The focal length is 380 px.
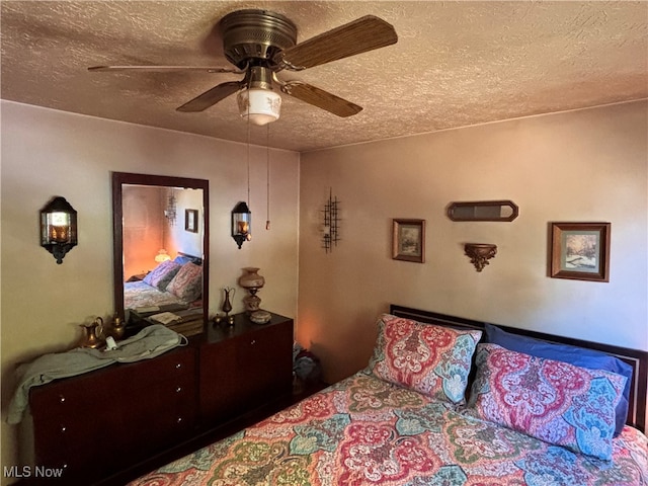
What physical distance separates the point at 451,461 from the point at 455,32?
5.79 feet

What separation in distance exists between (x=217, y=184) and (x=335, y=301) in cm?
149

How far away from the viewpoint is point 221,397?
9.28 ft

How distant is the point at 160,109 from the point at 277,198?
1.52 meters

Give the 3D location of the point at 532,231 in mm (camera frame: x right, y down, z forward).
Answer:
(1321, -74, 2420)

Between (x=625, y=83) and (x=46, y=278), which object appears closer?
(x=625, y=83)

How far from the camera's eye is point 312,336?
3.81 m

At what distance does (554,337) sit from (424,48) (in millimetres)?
1905

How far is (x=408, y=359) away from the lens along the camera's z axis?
2.44 metres

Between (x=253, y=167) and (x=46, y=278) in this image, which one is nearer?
(x=46, y=278)

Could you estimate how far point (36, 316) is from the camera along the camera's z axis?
7.72 ft

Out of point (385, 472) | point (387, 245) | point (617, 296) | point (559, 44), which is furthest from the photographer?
point (387, 245)

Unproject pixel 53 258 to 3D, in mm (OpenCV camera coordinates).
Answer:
(-1698, 98, 2389)

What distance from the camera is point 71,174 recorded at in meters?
2.44

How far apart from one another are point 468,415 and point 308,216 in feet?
7.45

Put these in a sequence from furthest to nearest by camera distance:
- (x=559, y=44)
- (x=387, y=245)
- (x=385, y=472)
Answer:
1. (x=387, y=245)
2. (x=385, y=472)
3. (x=559, y=44)

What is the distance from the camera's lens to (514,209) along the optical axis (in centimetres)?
246

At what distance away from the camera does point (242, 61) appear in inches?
49.6

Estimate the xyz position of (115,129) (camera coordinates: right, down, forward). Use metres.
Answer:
(-1.43, -0.78, 2.61)

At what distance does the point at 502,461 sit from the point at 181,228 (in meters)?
2.54

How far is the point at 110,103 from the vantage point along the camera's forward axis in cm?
220

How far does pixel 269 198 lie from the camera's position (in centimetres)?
362

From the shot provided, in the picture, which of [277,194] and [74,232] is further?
[277,194]
